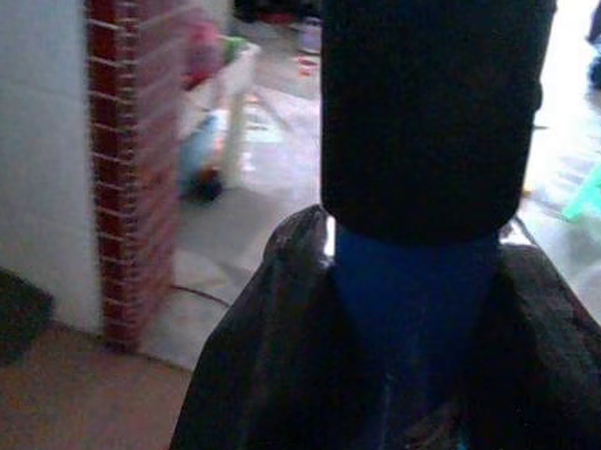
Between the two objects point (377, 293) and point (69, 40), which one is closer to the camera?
point (377, 293)

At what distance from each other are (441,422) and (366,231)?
0.110 feet

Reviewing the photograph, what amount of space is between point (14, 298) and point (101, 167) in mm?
367

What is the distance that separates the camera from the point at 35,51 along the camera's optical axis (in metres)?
0.74

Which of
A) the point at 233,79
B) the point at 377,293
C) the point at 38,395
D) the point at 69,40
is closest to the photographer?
the point at 377,293

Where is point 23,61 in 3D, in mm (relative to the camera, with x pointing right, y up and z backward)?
(-370, 221, -755)

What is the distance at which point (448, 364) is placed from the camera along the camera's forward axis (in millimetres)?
72

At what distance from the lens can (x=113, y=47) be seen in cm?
68.8

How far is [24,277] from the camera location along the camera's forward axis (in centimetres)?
102.1

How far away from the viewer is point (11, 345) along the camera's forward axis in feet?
3.27

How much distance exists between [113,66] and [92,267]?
37.9cm

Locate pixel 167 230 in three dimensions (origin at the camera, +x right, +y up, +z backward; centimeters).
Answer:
(-23.9, -0.9, -101.9)

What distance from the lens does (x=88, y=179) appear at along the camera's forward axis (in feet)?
2.75

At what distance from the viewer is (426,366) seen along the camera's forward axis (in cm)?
7.1

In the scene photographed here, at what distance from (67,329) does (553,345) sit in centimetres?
110.3

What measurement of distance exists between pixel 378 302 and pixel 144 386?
1.00m

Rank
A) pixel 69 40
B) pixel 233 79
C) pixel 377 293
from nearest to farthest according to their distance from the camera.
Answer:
pixel 377 293 → pixel 69 40 → pixel 233 79

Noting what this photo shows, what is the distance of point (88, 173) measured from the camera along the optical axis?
2.731ft

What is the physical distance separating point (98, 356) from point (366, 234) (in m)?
1.05

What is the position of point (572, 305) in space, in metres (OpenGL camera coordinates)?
(0.034, -0.010, -0.067)

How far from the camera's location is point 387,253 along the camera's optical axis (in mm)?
63

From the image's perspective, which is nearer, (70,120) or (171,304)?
(70,120)

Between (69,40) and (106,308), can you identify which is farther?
(106,308)
